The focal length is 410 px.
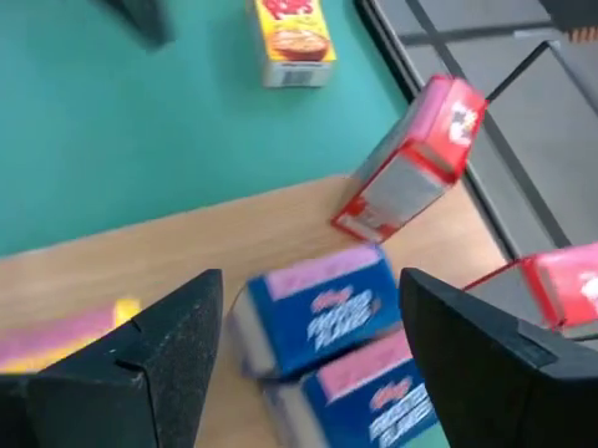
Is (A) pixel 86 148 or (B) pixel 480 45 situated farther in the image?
(B) pixel 480 45

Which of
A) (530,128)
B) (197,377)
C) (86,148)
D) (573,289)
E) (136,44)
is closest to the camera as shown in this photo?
(197,377)

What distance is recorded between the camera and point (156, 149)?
36.9 cm

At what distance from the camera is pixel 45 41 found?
37.8 centimetres

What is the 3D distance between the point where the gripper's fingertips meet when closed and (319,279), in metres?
0.07

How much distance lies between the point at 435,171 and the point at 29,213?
0.31 meters

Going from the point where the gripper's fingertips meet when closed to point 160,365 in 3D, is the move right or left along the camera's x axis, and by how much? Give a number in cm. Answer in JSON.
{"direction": "left", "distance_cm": 2.8}

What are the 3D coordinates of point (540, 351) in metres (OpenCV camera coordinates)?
(0.037, 0.020, 0.064)

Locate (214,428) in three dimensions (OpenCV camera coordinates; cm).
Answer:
(-5.5, 13.3, 26.1)

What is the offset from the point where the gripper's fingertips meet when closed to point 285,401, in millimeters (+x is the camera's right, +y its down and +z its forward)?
(-13, 71, 94)

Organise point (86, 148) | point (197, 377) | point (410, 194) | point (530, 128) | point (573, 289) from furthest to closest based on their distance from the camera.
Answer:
1. point (530, 128)
2. point (86, 148)
3. point (410, 194)
4. point (573, 289)
5. point (197, 377)

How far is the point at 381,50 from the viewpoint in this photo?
1.620ft

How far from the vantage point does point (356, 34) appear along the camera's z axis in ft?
1.64

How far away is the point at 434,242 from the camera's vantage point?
0.36 m

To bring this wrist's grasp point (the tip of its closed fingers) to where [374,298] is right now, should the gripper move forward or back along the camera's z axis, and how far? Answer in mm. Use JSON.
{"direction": "forward", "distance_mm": 77}

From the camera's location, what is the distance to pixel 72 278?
0.891ft

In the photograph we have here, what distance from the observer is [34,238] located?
312 millimetres

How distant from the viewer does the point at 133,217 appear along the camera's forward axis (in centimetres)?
34.0

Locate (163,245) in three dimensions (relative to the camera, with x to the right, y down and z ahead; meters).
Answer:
(-0.100, 0.016, 0.297)

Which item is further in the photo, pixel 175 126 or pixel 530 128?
pixel 530 128

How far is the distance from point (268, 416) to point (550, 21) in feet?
8.45

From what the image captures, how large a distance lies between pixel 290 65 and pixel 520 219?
145.7 centimetres

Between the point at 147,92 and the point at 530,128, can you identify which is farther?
the point at 530,128

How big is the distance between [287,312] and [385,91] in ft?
1.21

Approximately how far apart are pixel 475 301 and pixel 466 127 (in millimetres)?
187

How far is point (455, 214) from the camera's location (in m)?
0.38

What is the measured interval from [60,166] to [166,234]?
126 mm
